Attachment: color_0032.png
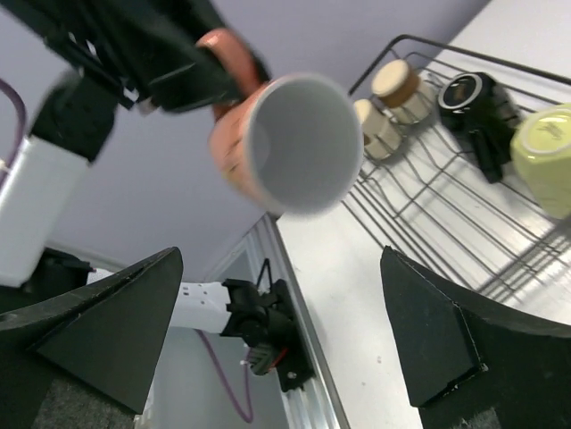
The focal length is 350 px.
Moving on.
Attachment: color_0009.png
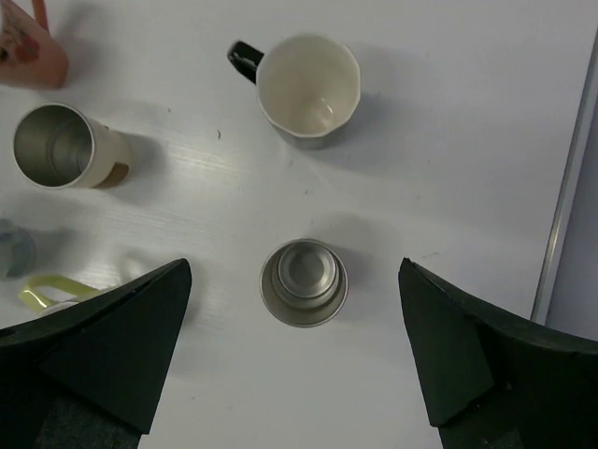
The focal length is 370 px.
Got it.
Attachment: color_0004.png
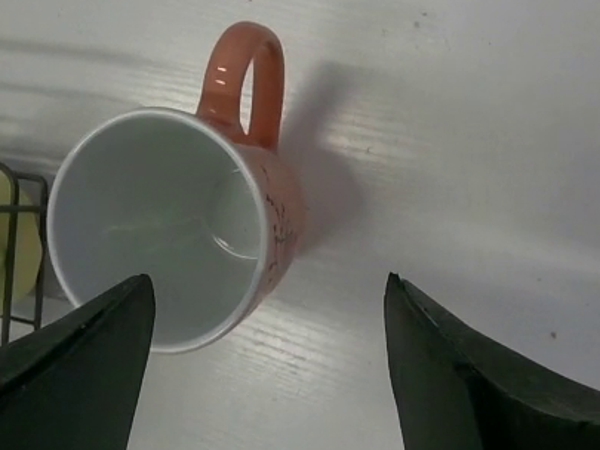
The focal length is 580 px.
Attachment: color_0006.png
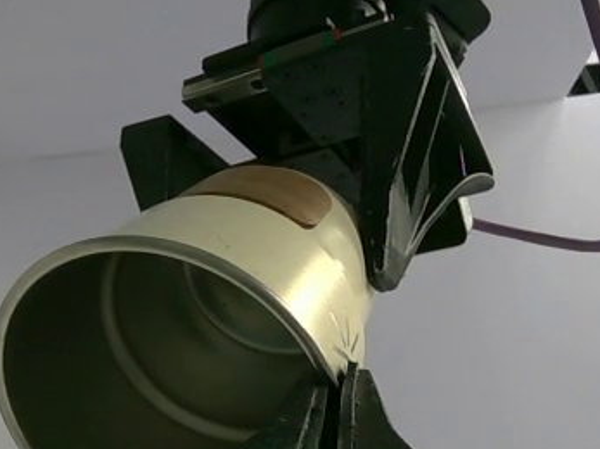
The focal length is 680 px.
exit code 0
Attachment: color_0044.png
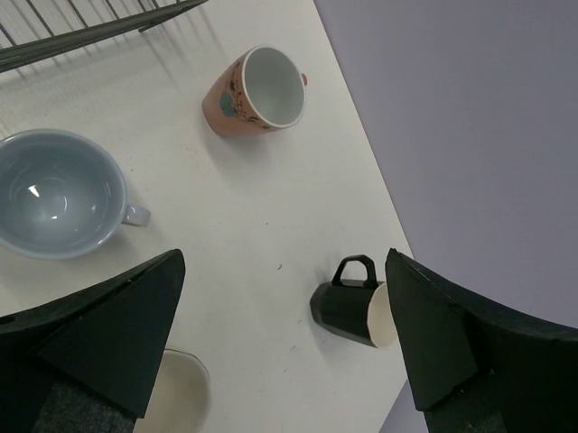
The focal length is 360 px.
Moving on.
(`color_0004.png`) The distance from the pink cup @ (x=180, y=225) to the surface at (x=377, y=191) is 9.2 cm.
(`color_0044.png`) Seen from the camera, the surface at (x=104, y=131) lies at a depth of 33.7 cm.
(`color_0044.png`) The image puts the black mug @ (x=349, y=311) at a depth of 44.5 cm.
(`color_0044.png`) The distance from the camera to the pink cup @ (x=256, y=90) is 39.3 cm.
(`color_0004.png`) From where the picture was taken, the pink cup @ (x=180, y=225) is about 25.0 cm away.
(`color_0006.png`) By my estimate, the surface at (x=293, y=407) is 11.0 cm from the camera.
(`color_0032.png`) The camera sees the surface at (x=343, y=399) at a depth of 50.2 cm.
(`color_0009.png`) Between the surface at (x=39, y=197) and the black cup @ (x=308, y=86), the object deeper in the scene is the surface at (x=39, y=197).
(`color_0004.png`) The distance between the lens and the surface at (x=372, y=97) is 26.9 cm.
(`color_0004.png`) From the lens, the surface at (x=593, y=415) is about 6.6 cm away.
